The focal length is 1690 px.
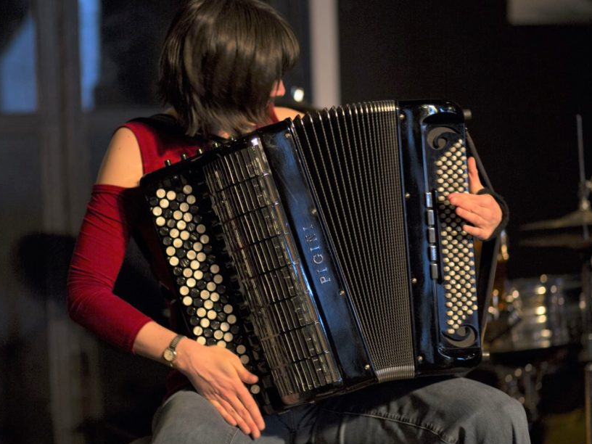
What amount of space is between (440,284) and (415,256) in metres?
0.07

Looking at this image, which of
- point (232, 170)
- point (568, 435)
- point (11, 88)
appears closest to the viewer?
point (232, 170)

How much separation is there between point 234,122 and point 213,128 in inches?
2.2

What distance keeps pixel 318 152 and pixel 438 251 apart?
292 mm

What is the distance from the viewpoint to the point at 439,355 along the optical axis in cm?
315

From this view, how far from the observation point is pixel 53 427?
5.29 metres

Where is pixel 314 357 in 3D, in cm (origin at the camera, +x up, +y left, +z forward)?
(-24, -3, 306)

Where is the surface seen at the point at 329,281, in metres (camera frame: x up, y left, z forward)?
(-0.11, -0.06, 3.09)

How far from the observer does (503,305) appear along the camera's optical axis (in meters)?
5.56

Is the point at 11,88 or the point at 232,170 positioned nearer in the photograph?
the point at 232,170

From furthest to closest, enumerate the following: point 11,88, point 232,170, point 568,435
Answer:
point 568,435, point 11,88, point 232,170

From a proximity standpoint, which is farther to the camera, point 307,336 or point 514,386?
point 514,386

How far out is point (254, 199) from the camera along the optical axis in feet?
9.96

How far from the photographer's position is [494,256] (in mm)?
3406

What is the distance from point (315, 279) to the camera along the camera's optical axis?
121 inches

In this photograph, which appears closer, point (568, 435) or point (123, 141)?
point (123, 141)

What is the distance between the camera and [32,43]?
518 cm

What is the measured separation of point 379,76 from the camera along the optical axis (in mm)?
6090

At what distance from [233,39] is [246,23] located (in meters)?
0.05

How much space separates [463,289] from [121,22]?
98.3 inches

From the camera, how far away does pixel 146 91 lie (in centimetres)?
547

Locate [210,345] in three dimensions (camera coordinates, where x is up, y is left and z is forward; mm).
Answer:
(-224, 156, 3064)

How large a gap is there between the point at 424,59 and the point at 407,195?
3083 mm
